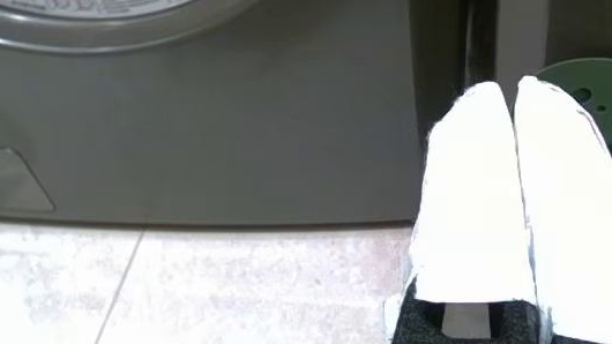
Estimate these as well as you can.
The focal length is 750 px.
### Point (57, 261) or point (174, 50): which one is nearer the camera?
point (174, 50)

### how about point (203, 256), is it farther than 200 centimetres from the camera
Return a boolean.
false

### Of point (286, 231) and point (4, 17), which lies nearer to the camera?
point (4, 17)

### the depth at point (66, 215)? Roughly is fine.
92 centimetres

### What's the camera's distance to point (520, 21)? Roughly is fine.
60 centimetres

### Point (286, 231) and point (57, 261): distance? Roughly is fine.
26 centimetres

